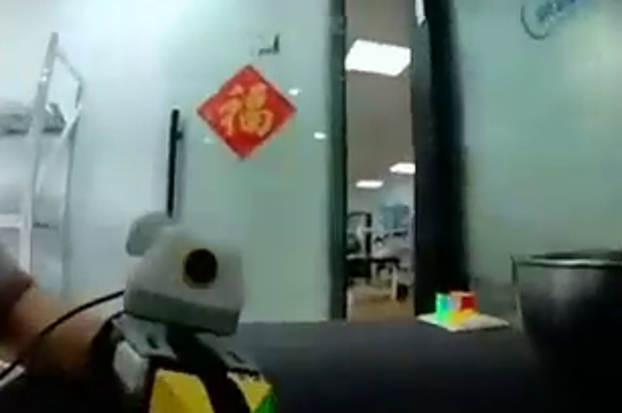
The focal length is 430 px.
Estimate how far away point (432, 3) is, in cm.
93.5
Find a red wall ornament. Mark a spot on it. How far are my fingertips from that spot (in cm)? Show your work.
Where the fingertips would meet: at (370, 396), depth ≈ 12.8 cm
Red wall ornament: at (250, 110), depth ≈ 181.7 cm
Ahead = object depth - fingertip depth = 181.7 - 12.8 = 168.9 cm
Right of the fingertips ≈ -38.5 cm
Down from the fingertips ≈ -54.5 cm
Distance = √(ahead² + right² + down²) = √(168.9² + (-38.5)² + (-54.5)²) = 181.6 cm
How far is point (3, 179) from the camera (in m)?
1.616
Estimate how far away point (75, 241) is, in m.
1.726
